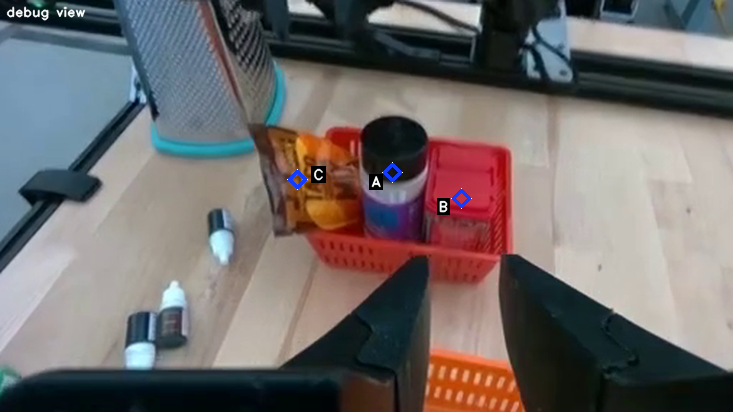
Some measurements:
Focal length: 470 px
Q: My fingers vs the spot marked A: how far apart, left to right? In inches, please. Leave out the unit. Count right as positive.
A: -1.0
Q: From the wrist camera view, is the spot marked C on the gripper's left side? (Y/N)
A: Y
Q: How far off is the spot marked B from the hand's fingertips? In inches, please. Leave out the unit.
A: 8.0
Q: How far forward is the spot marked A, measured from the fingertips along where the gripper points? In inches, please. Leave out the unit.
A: 7.5
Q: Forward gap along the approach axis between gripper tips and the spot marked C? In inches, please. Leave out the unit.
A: 8.1
